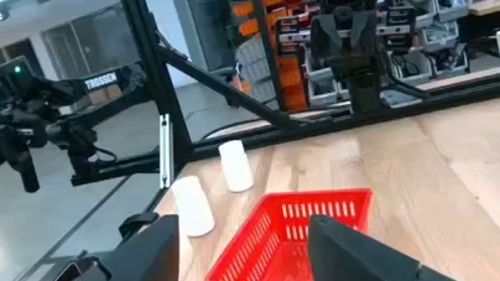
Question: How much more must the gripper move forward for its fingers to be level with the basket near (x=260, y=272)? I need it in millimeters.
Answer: Approximately 227mm.

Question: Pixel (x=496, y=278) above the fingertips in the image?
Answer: No.

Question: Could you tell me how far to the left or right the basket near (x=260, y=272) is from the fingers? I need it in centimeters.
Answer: Best guess: 4.5cm right.

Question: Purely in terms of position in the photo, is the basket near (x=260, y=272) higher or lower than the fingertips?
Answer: The basket near (x=260, y=272) is lower in the photo.

